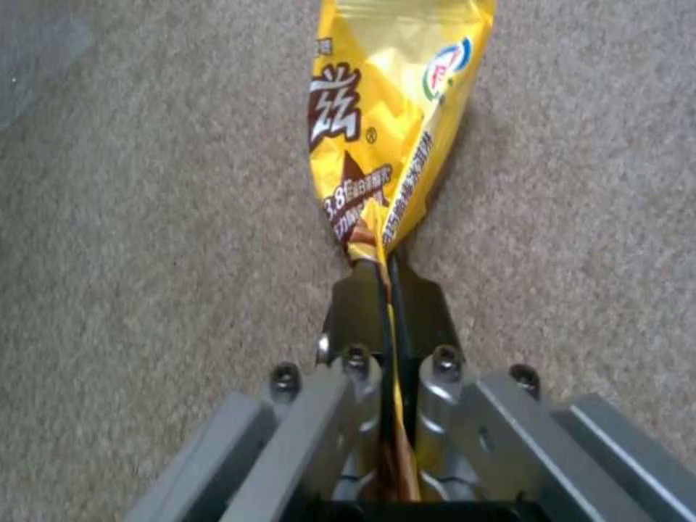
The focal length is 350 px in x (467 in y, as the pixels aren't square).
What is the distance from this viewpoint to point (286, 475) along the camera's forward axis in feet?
0.203

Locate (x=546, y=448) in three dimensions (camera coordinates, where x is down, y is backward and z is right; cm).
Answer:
(2.6, -6.4, 3.6)

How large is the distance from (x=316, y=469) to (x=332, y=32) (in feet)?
0.420

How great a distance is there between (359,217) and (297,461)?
0.284 ft

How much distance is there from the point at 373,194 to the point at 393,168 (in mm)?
11

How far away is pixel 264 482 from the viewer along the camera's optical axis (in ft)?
0.200

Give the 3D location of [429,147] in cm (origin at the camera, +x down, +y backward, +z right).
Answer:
(-3.3, -13.6, 3.1)

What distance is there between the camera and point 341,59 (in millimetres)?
148

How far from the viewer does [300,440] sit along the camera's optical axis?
6.8cm

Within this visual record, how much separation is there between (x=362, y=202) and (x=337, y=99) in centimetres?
3.6

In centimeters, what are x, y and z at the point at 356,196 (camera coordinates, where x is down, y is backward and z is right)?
(-2.0, -14.1, 0.3)

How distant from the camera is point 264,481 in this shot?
6.1cm

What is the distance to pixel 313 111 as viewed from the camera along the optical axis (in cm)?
14.9

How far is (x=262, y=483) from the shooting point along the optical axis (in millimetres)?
61

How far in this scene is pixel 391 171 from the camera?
0.463 feet

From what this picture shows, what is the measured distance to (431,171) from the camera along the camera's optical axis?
0.140 m
